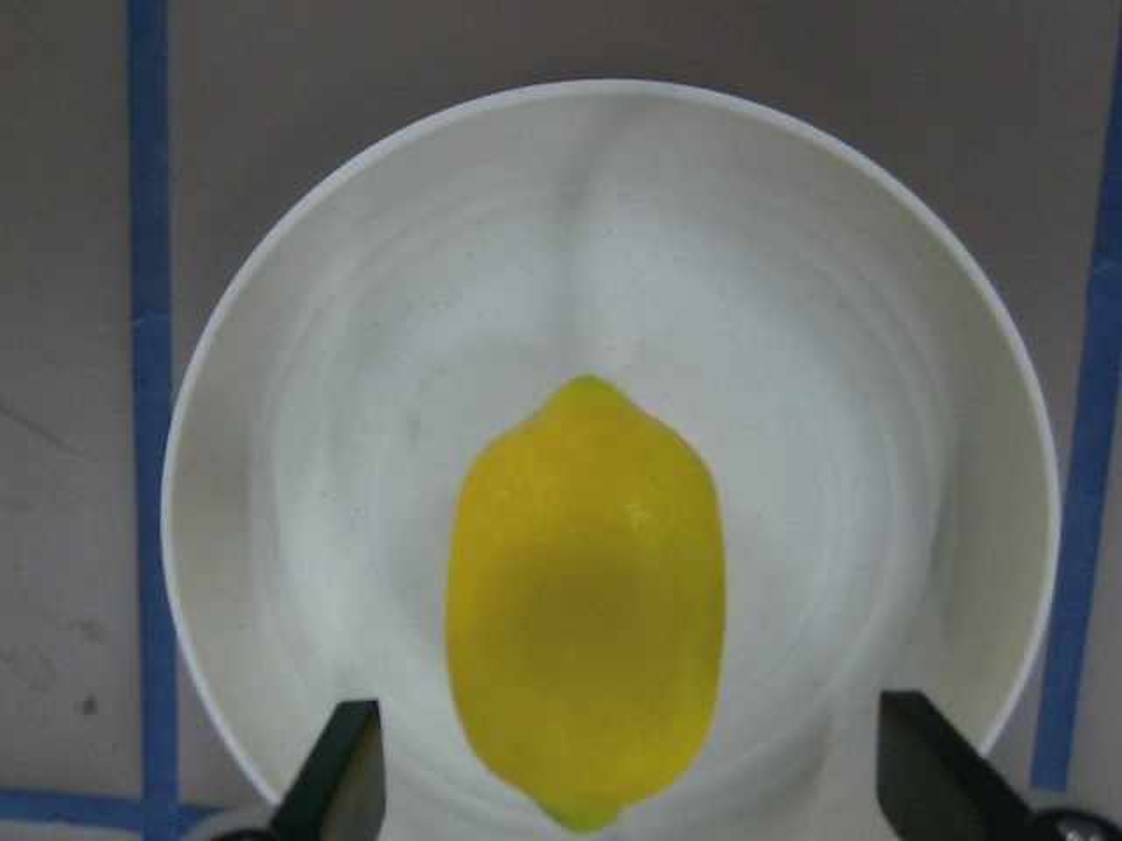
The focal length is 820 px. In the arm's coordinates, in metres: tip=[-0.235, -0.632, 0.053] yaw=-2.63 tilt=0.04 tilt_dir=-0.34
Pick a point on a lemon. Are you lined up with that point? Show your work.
Lemon: at (589, 594)
Spot straight below the gripper: (624, 713)
Offset right in the picture ~ -0.006 m
Offset up in the picture ~ 0.028 m
Picture right, in the arm's axes = (cos(yaw), sin(yaw)) = (cos(-2.63), sin(-2.63)) = (-0.872, -0.490)
Picture up, in the arm's axes = (-sin(yaw), cos(yaw)) = (0.490, -0.872)
Move = offset right * picture right + offset up * picture up = -0.006 * (-0.872, -0.490) + 0.028 * (0.490, -0.872) = (0.019, -0.021) m
New position = tip + move = (-0.235, -0.632) + (0.019, -0.021) = (-0.216, -0.653) m
Distance to move = sqrt(0.019**2 + (-0.021)**2) = 0.028 m
Lined up (within 0.02 m)? 0.028 >= 0.02, so no
